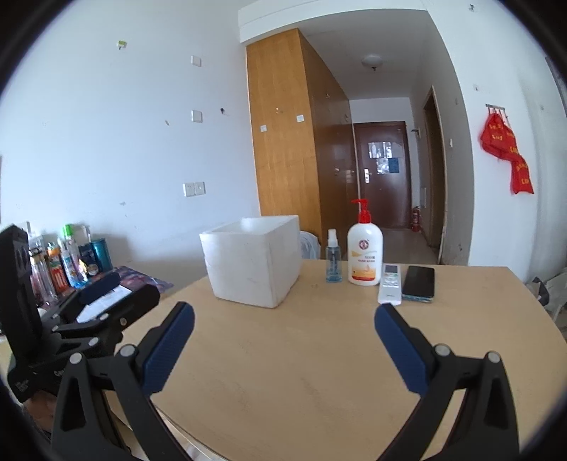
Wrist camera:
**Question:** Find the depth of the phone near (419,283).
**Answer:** 42.4 cm

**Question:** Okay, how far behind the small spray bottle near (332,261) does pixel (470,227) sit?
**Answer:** 70.6 cm

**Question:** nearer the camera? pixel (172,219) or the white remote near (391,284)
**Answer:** the white remote near (391,284)

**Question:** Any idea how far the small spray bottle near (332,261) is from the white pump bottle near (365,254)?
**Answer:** 8.5 cm

